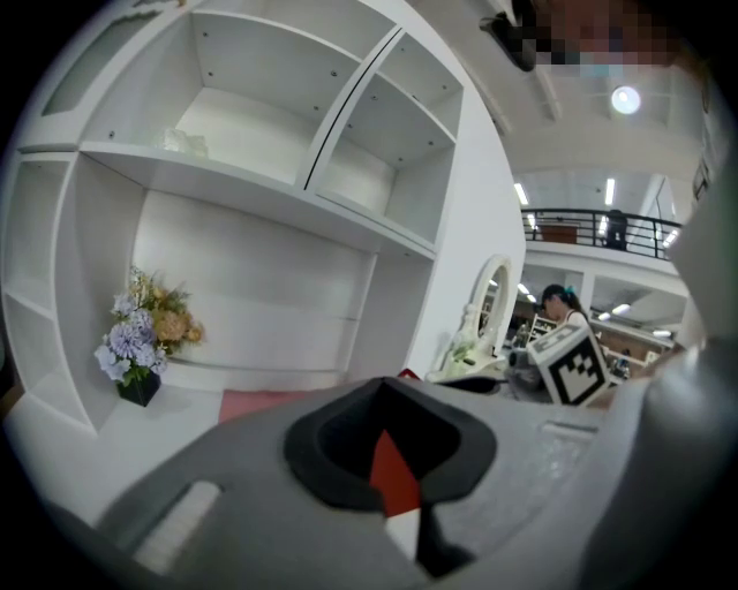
<question>If I'm looking through this camera, how far away is the spot at pixel column 307, row 375?</question>
<answer>0.547 metres.</answer>
<question>depth of the spot at pixel column 260, row 341</question>
<answer>0.444 metres.</answer>
<question>Check whether the spot at pixel column 458, row 297 lies at a greater depth than the spot at pixel column 383, row 146. Write 1 for yes and 0 for no.</question>
<answer>1</answer>
<question>How far do you reckon the spot at pixel column 366, row 317 is from the spot at pixel column 507, row 382?</question>
<answer>0.461 metres.</answer>
<question>Distance from camera to the spot at pixel column 507, row 382: does it exceed 0.07 metres? Write 1 for yes and 0 for no.</question>
<answer>1</answer>
<question>Depth to the spot at pixel column 366, row 317, please.</question>
<answer>0.583 metres.</answer>
